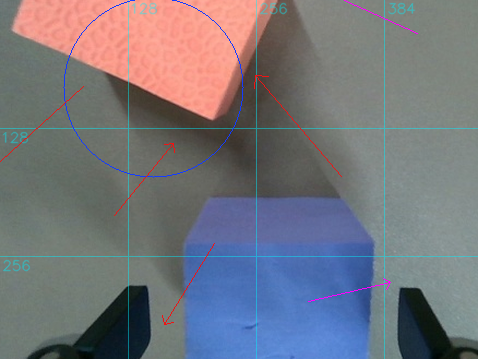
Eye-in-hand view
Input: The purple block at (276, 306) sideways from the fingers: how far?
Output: Close to 0.1 inches right.
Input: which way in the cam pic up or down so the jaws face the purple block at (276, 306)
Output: Camera frame says up.
